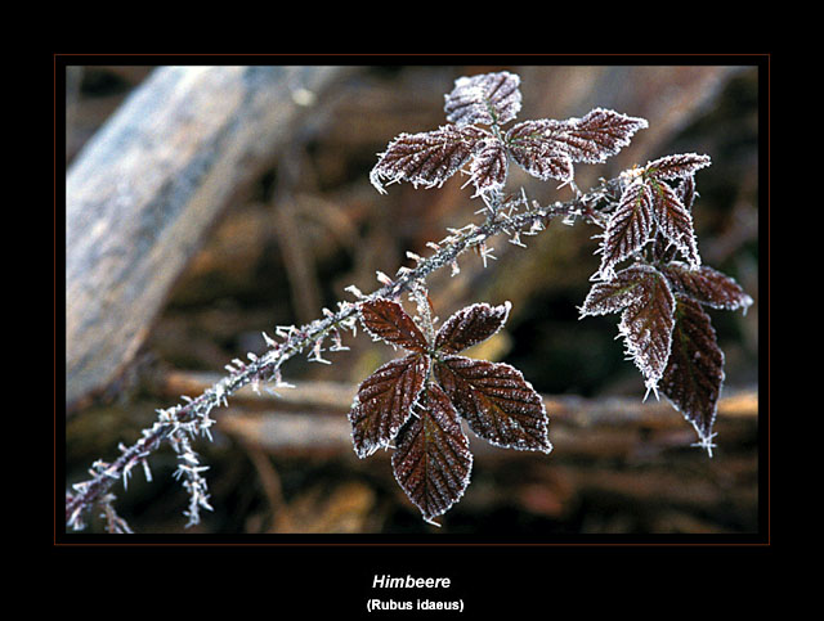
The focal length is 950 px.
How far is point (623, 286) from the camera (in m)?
0.326
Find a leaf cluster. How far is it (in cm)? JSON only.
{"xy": [666, 289], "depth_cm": 32.5}
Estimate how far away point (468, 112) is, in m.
0.353
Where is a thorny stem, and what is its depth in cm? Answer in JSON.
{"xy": [313, 336], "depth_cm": 33.1}
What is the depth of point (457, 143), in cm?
32.5
